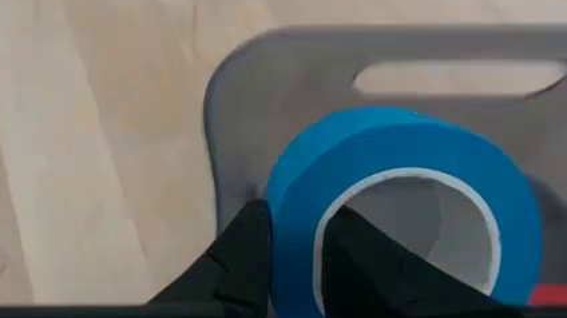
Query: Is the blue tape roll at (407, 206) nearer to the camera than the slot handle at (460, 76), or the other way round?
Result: The blue tape roll.
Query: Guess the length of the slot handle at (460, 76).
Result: Approx. 9.2 cm.
